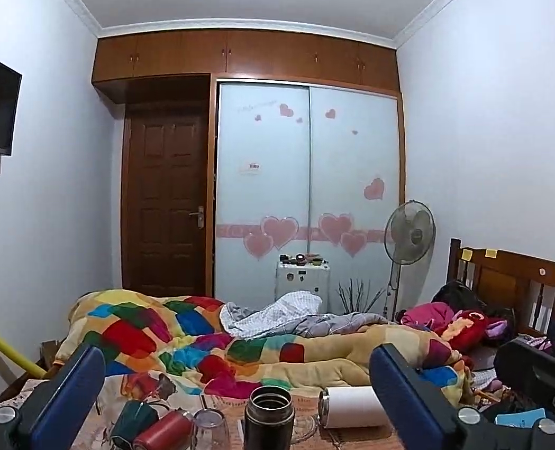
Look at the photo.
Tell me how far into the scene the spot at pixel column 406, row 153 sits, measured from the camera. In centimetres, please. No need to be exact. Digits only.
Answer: 255
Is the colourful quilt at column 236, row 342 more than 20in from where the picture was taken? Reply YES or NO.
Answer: YES
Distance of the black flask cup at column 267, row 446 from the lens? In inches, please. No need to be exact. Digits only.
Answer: 13
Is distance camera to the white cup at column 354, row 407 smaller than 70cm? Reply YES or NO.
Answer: YES
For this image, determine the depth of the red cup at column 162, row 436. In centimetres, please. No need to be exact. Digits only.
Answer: 44
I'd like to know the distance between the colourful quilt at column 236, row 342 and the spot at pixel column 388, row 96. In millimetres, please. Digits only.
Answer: 2393
